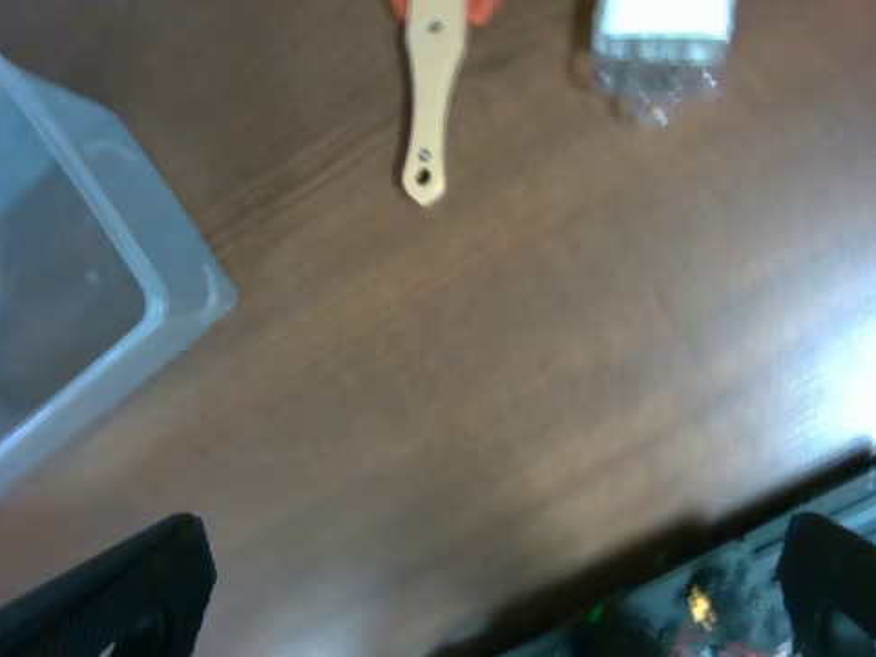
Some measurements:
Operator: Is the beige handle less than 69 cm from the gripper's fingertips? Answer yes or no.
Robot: Yes.
